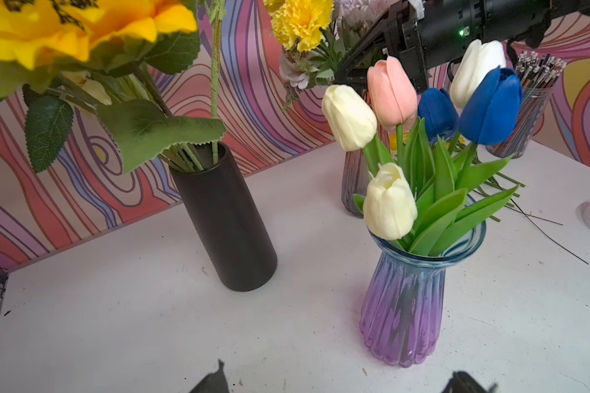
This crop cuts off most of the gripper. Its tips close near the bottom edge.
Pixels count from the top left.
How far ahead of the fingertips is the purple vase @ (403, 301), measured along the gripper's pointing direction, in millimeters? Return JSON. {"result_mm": 158}
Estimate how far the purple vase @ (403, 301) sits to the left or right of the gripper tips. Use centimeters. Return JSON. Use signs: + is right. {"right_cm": 6.9}
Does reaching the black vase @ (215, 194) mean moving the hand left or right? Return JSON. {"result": "left"}
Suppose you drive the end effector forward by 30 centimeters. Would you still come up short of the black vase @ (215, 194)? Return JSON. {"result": false}
